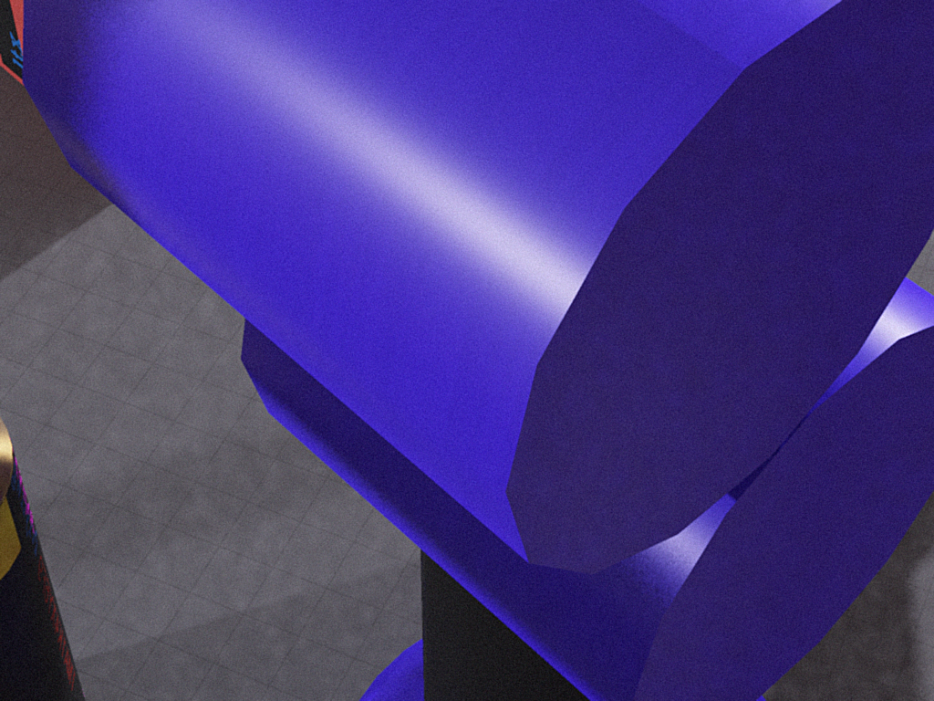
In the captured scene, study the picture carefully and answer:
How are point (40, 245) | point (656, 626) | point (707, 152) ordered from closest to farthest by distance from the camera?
1. point (707, 152)
2. point (656, 626)
3. point (40, 245)

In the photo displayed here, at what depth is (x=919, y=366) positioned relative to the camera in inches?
11.86

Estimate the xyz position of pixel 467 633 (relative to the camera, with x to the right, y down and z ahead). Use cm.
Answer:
(0.0, 5.3, 35.7)

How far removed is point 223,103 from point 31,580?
214 millimetres

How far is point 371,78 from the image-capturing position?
0.219m

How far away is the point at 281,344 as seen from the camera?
25.6 cm

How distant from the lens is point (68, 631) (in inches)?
20.66

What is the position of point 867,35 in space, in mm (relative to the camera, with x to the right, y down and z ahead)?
(45, -36, 218)

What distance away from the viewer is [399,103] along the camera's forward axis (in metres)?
0.217

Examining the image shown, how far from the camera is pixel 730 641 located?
313 mm

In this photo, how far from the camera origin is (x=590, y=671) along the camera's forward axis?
11.87 inches

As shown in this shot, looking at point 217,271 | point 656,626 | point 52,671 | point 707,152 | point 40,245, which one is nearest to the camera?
point 707,152

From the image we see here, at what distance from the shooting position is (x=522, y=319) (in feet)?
0.681

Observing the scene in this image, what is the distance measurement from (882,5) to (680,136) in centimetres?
3.3

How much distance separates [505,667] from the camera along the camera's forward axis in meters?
0.357

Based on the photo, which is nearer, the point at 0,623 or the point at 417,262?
the point at 417,262

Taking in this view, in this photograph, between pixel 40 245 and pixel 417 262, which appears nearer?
pixel 417 262

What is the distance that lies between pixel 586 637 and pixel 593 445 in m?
0.076

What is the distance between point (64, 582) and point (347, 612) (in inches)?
3.14

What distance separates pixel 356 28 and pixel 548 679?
0.167 metres

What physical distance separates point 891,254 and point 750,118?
0.062m

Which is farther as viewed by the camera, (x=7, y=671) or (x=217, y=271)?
(x=7, y=671)

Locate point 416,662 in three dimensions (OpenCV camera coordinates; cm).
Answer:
(-1.3, 7.7, 47.9)
